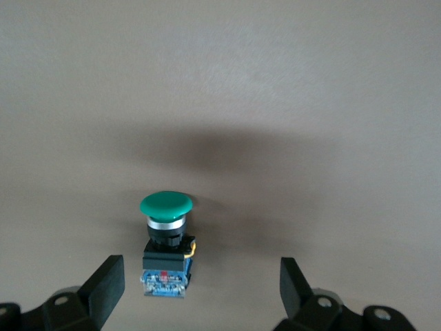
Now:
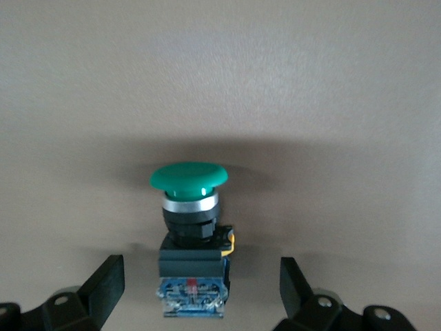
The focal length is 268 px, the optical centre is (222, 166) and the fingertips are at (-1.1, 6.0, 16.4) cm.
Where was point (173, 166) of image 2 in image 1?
[156, 195]
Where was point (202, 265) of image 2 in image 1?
[171, 263]
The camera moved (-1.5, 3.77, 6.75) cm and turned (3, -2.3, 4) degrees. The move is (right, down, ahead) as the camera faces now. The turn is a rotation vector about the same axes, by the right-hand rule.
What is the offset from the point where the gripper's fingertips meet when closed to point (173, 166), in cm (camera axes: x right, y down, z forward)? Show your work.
Match in image 1: (156, 195)
Lens distortion: small
With the camera's turn undone = (156, 195) rotated by (-3, 2.3, -4) degrees = (170, 213)
Parallax in y = 213 - 166 = 47 px
Pixels from centre = 213 - 166 = 47 px
Depth = (focal length · move down - pixels from centre · move ahead) / parallax = (268 · 3.77 - 47 · 6.75) / 47 = (1010.36 - 317.25) / 47 = 693.11 / 47 = 14.7 cm
Right of the camera = (x - centre x) · depth / focal length = (173 - 222) · 14.7 / 268 = -2.7 cm
Down from the camera = (y - centre y) · depth / focal length = (166 - 166) · 14.7 / 268 = 0.0 cm
Offset = (right, down, depth) - fingertips = (-2.7, 0.0, 14.7) - (-1.1, 6.0, 16.4) = (-1.6, -6.0, -1.7) cm
Would closing now pinch that exact spot? no
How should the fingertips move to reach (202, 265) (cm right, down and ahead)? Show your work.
Match in image 1: (171, 263)
Lens distortion: small
With the camera's turn undone = (171, 263) rotated by (-3, 2.3, -4) degrees = (189, 282)
Parallax in y = 282 - 265 = 17 px
Pixels from centre = 282 - 166 = 116 px
Depth = (focal length · move down - pixels from centre · move ahead) / parallax = (268 · 3.77 - 116 · 6.75) / 17 = (1010.36 - 783) / 17 = 227.36 / 17 = 13.4 cm
Right of the camera = (x - centre x) · depth / focal length = (202 - 222) · 13.4 / 268 = -1.0 cm
Down from the camera = (y - centre y) · depth / focal length = (265 - 166) · 13.4 / 268 = 5.0 cm
Offset = (right, down, depth) - fingertips = (-1.0, 5.0, 13.4) - (-1.1, 6.0, 16.4) = (0.1, -1.0, -3.0) cm
Would closing now pinch that exact spot? maybe
